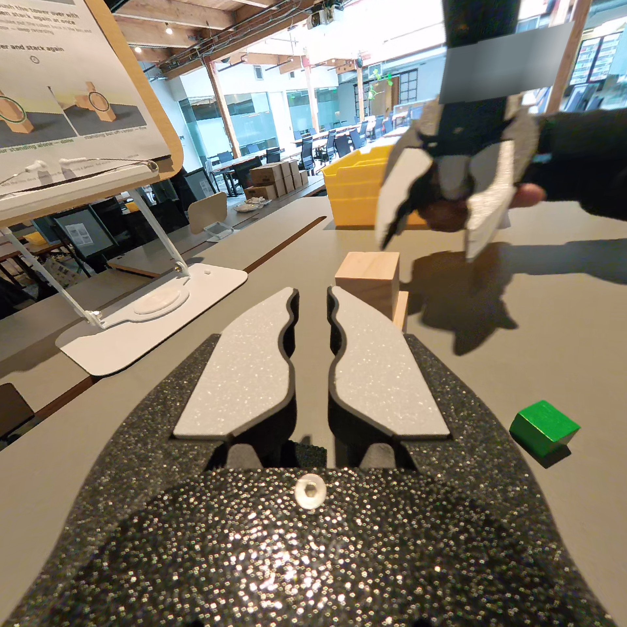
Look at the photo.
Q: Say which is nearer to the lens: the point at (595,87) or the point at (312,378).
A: The point at (312,378)
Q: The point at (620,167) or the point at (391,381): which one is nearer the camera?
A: The point at (391,381)
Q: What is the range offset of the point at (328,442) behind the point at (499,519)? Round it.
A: Approx. 13 cm
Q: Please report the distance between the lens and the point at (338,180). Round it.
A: Approx. 45 cm
